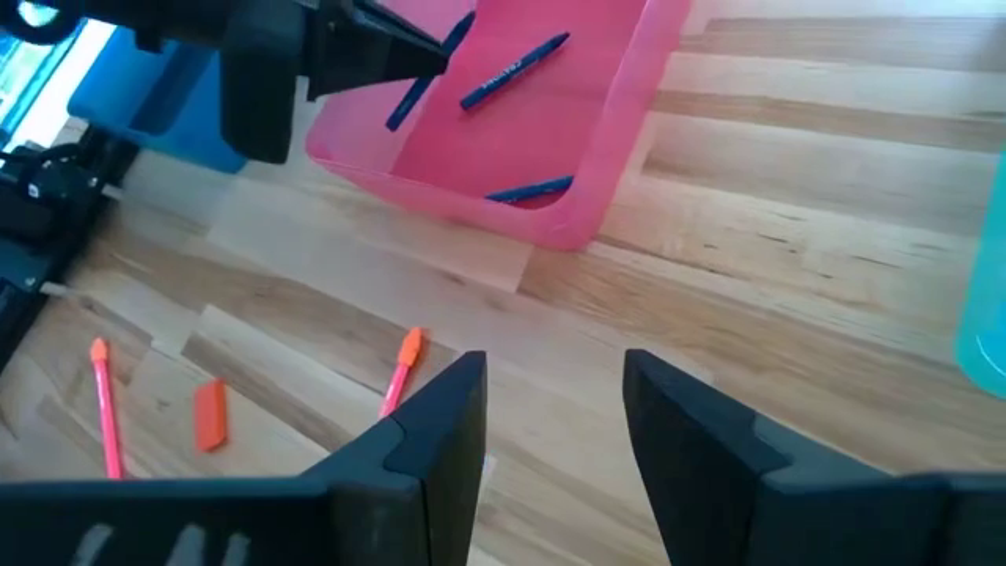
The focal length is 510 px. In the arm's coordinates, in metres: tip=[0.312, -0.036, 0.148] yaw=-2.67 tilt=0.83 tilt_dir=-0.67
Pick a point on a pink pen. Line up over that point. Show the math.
Pink pen: pixel (414, 340)
Where the gripper would land: (676, 437)
Offset right in the picture: about -0.148 m
Offset up in the picture: about 0.062 m
Picture right, in the arm's axes = (cos(yaw), sin(yaw)) = (cos(-2.67), sin(-2.67)) = (-0.891, -0.454)
Picture up, in the arm's axes = (-sin(yaw), cos(yaw)) = (0.454, -0.891)
Move = offset right * picture right + offset up * picture up = -0.148 * (-0.891, -0.454) + 0.062 * (0.454, -0.891) = (0.160, 0.012) m
Goal = tip + move = (0.312, -0.036) + (0.160, 0.012) = (0.472, -0.024) m
Distance to move = sqrt(0.160^2 + 0.012^2) = 0.160 m
Lined up before the move (within 0.02 m)? 0.160 >= 0.02, so no
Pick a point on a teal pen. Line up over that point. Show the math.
Teal pen: pixel (554, 44)
Where the gripper would land: (676, 437)
Offset right in the picture: about -0.051 m
Offset up in the picture: about 0.263 m
Picture right, in the arm's axes = (cos(yaw), sin(yaw)) = (cos(-2.67), sin(-2.67)) = (-0.891, -0.454)
Picture up, in the arm's axes = (-sin(yaw), cos(yaw)) = (0.454, -0.891)
Move = offset right * picture right + offset up * picture up = -0.051 * (-0.891, -0.454) + 0.263 * (0.454, -0.891) = (0.165, -0.211) m
Goal = tip + move = (0.312, -0.036) + (0.165, -0.211) = (0.477, -0.247) m
Distance to move = sqrt(0.165^2 + (-0.211)^2) = 0.268 m
Lined up before the move (within 0.02 m)? 0.268 >= 0.02, so no
